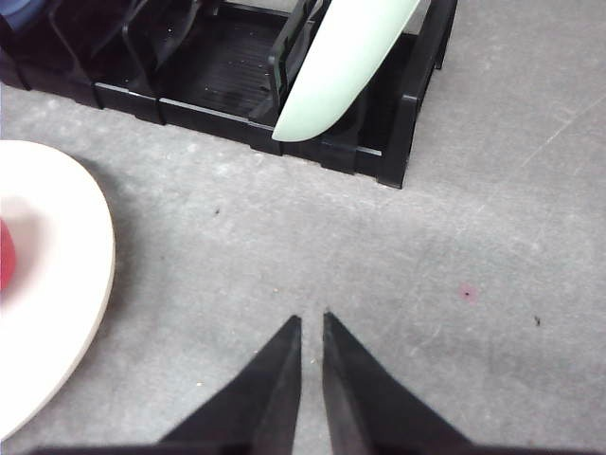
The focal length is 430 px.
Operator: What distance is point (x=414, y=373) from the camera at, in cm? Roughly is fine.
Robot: Around 22 centimeters.
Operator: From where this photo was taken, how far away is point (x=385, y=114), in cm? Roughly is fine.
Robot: Around 26 centimeters.
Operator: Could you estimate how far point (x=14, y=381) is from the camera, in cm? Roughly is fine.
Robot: Around 23 centimeters.
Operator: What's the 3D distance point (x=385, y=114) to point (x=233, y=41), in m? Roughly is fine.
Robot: Around 0.15 meters.
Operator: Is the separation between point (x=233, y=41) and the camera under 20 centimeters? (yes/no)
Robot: No.
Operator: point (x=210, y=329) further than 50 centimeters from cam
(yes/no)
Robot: No.
